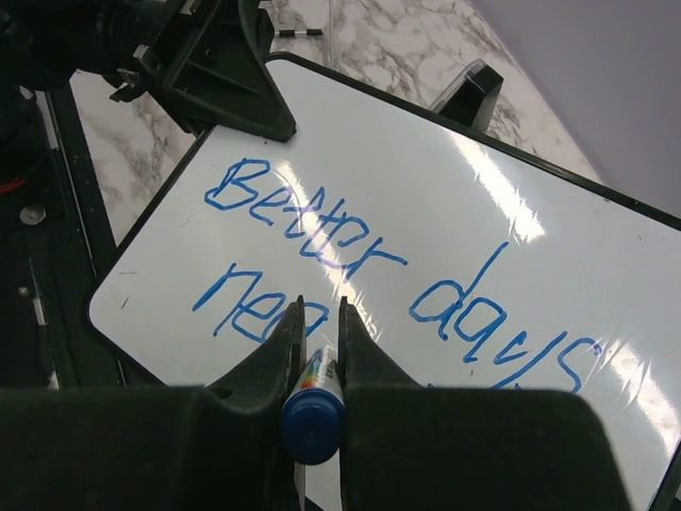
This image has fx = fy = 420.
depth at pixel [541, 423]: 3.2 cm
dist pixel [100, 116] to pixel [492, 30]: 68.2 cm
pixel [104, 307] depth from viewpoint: 23.9 cm
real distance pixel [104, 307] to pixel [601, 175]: 71.7 cm
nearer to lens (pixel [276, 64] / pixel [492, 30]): pixel [276, 64]
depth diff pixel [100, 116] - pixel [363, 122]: 36.0 cm
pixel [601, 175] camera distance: 66.5 cm
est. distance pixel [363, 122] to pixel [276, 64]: 7.6 cm
